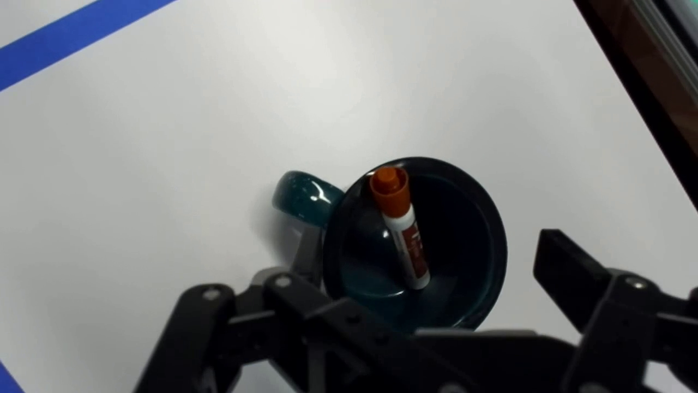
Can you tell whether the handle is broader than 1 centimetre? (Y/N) Y
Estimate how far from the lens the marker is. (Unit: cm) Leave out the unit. 21.8
